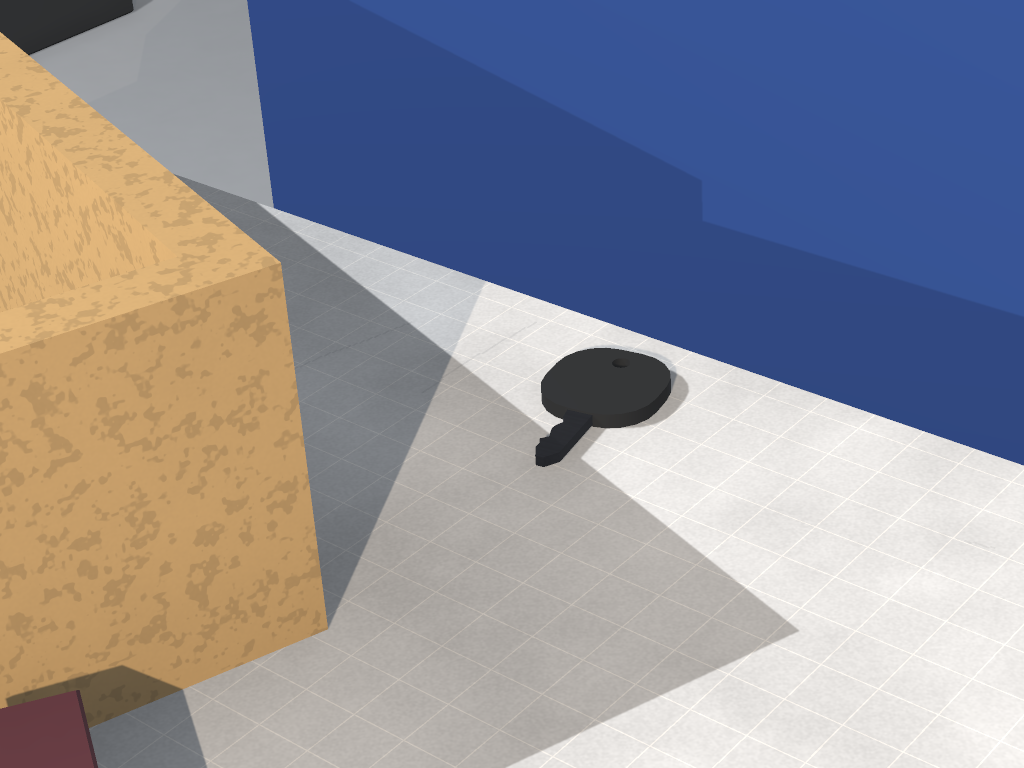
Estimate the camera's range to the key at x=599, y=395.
Estimated at 43 cm.
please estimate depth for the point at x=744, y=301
It's about 90 cm away.
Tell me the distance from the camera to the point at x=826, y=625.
Its depth is about 37 cm.
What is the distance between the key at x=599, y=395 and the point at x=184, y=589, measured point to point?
About 11 cm, straight-line.
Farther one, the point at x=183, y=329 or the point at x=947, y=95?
The point at x=947, y=95 sits farther back.
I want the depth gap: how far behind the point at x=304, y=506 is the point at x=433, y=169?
It's 63 cm farther away.
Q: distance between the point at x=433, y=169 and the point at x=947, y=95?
They're about 29 cm apart.
